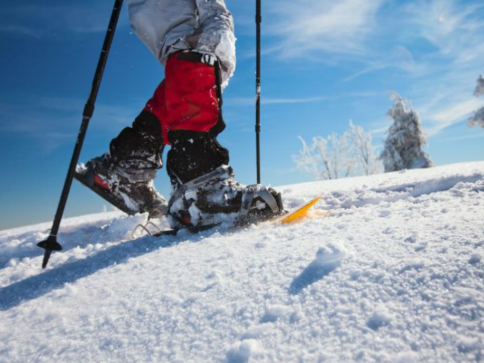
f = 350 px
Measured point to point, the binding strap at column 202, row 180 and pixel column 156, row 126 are thirty-five centimetres apart.
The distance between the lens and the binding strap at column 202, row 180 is eighty-nine centimetres.
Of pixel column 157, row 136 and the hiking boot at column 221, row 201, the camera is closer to the hiking boot at column 221, row 201.
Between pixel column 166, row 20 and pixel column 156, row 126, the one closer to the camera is pixel column 166, row 20.
